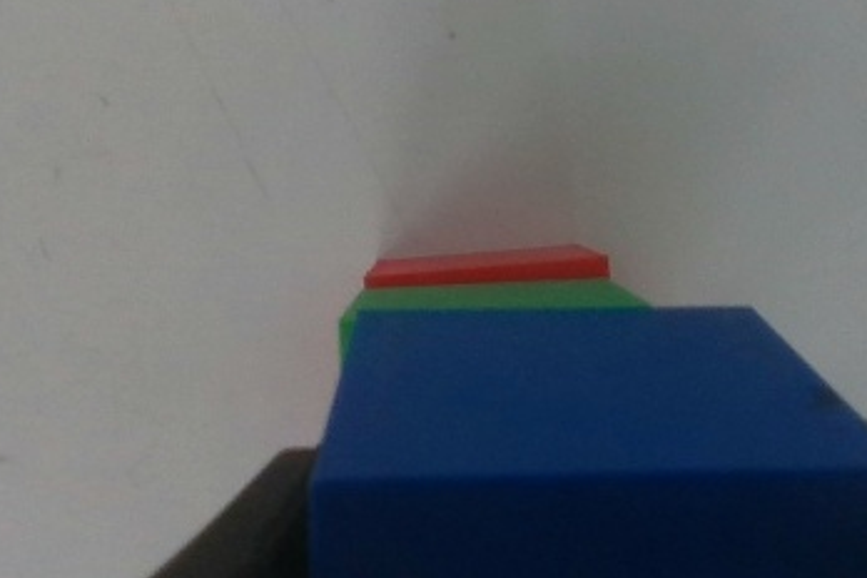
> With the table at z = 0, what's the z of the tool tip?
about 161 mm
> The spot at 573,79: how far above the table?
about 0 mm
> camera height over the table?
about 277 mm
